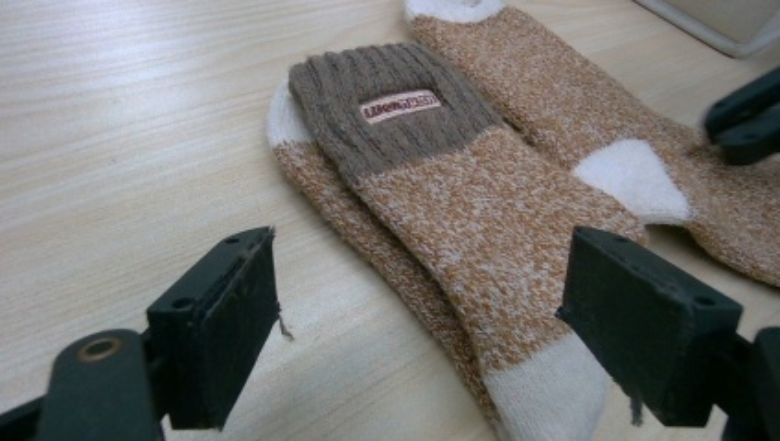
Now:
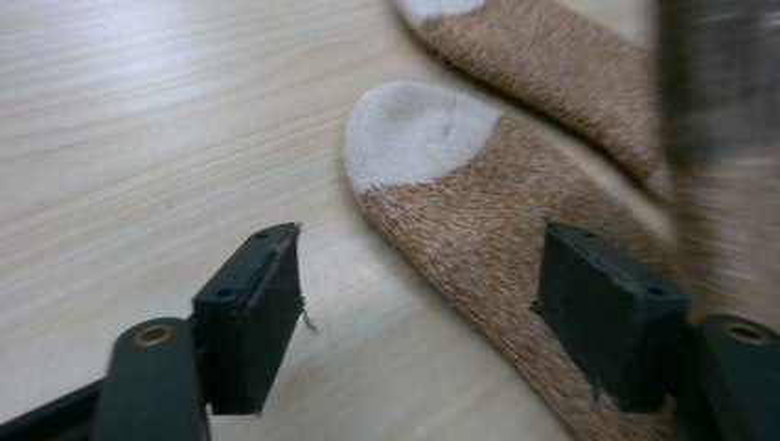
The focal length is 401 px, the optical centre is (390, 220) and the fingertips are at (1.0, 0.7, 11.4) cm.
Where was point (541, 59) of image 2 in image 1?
[508, 67]
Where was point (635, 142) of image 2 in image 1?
[559, 144]
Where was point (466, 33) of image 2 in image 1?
[446, 34]
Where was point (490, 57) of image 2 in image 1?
[459, 53]
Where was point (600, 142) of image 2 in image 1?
[532, 139]
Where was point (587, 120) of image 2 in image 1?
[525, 117]
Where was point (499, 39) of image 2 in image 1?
[478, 46]
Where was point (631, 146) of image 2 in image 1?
[555, 146]
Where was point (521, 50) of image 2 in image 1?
[493, 57]
